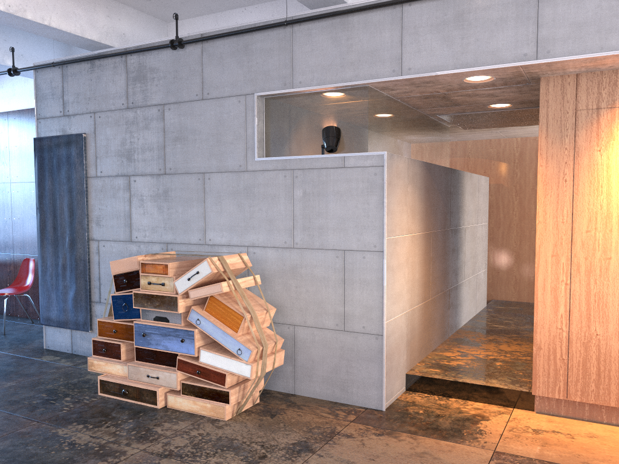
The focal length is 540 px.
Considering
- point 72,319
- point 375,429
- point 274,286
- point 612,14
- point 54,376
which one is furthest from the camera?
point 72,319

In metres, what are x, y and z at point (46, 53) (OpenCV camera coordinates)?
(-3.82, -2.54, 7.14)

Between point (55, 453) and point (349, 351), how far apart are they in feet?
7.54

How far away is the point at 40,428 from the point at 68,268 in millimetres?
2409

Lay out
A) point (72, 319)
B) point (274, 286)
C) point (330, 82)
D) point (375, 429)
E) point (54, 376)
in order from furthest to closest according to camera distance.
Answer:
point (72, 319) > point (54, 376) > point (274, 286) > point (330, 82) > point (375, 429)

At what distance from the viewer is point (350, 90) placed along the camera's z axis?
4538mm

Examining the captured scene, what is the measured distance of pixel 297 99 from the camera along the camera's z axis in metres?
4.78

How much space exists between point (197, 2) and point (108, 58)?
117 centimetres

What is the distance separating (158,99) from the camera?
5380mm

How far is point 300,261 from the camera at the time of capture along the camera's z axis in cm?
475

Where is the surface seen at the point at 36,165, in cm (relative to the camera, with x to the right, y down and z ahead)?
(-345, -92, 624)

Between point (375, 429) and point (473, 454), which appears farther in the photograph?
point (375, 429)

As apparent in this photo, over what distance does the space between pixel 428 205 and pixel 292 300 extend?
171 cm

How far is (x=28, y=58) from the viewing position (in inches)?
273

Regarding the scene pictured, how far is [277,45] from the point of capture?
15.5ft

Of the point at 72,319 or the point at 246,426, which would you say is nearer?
the point at 246,426

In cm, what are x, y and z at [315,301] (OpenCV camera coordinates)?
(-15, 50, 470)

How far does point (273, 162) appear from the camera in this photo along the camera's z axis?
4807 millimetres

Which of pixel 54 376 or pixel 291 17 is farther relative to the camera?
pixel 54 376

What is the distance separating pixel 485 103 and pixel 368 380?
9.56 ft

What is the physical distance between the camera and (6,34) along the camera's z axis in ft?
21.9

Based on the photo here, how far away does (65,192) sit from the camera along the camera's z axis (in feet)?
19.8

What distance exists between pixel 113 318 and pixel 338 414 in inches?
90.3
